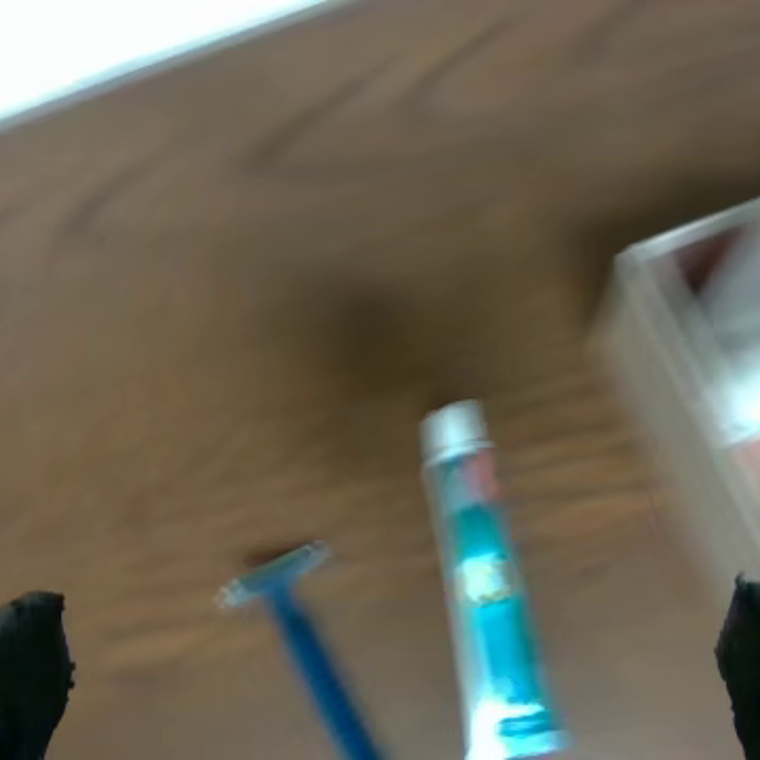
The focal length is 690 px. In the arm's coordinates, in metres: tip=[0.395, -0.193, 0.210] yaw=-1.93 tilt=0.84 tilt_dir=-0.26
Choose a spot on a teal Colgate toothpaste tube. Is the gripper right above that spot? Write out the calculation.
Teal Colgate toothpaste tube: pixel (514, 729)
Spot straight below the gripper: (429, 642)
Error right in the picture ≈ 0.033 m
Error up in the picture ≈ -0.032 m
Picture right, in the arm's axes = (cos(yaw), sin(yaw)) = (cos(-1.93), sin(-1.93)) = (-0.352, -0.936)
Picture up, in the arm's axes = (-sin(yaw), cos(yaw)) = (0.936, -0.352)
Move = error right × picture right + error up × picture up = 0.033 × (-0.352, -0.936) + (-0.032) × (0.936, -0.352) = (-0.042, -0.020) m
Goal = tip + move = (0.395, -0.193) + (-0.042, -0.020) = (0.353, -0.213) m
Distance to move = √((-0.042)² + (-0.020)²) = 0.047 m
Lined up (within 0.02 m)? 0.047 ≥ 0.02, so no
